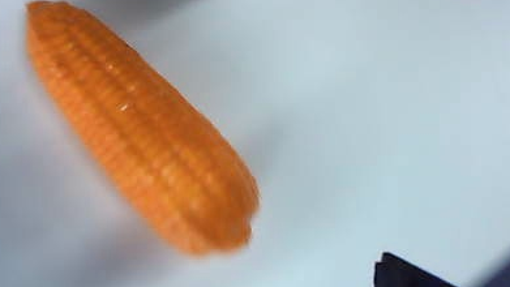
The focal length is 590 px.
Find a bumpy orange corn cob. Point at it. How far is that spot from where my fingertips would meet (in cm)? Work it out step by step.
Where the fingertips would meet: at (177, 275), depth ≈ 13.3 cm
Bumpy orange corn cob: at (161, 151), depth ≈ 22.0 cm
Forward = object depth − fingertip depth = 22.0 − 13.3 = 8.7 cm
Right of the fingertips ≈ -0.6 cm
Down from the fingertips ≈ -2.8 cm
Total distance = √(forward² + right² + down²) = √(8.7² + (-0.6)² + (-2.8)²) = 9.2 cm
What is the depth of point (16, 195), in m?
0.27
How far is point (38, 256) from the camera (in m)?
0.27
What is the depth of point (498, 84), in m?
0.31
